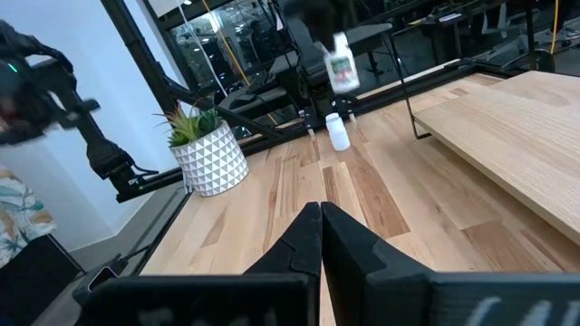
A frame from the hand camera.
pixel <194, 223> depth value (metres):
0.536
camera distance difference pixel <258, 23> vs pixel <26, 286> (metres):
1.056
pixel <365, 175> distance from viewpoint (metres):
0.462
